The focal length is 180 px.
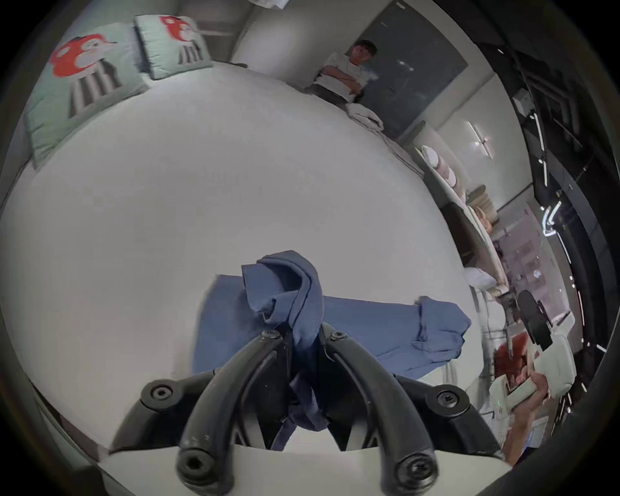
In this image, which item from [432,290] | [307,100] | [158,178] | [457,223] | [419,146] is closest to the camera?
[158,178]

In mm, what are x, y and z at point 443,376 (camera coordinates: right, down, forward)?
(288, 279, 262)

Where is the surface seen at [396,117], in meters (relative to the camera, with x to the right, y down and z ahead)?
(1.299, -1.969, 2.129)

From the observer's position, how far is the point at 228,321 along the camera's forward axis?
15.4cm

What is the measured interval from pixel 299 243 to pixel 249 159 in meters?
0.188

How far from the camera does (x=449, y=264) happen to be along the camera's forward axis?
544 millimetres

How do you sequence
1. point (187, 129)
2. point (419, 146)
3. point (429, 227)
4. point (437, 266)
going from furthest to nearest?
point (419, 146), point (429, 227), point (437, 266), point (187, 129)

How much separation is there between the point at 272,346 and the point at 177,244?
0.570 feet

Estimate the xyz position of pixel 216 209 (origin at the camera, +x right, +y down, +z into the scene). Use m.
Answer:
(-0.125, -0.051, 0.222)

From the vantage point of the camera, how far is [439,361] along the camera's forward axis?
25.3 centimetres

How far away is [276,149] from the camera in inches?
13.81

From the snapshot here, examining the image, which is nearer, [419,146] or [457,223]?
[457,223]

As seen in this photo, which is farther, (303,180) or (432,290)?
(432,290)

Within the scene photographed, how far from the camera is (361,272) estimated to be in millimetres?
291

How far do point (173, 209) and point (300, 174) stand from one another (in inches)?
9.36

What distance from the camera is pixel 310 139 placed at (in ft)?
1.482

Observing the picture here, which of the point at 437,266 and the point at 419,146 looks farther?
the point at 419,146

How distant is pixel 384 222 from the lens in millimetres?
412

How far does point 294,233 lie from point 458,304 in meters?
0.581

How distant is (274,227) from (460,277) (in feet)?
2.454

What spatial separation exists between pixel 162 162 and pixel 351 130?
0.761 meters

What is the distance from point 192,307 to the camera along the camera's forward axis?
0.152 metres

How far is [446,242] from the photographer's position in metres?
0.646
